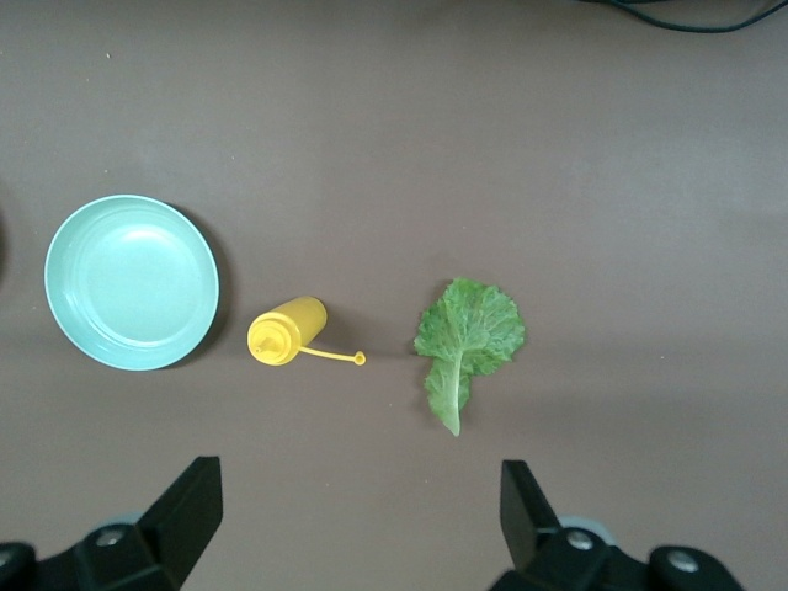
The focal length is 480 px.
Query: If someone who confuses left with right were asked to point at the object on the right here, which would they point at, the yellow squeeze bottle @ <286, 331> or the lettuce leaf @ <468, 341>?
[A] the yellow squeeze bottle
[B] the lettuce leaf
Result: [A]
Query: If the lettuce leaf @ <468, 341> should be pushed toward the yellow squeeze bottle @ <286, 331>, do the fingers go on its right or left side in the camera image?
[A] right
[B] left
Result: [A]
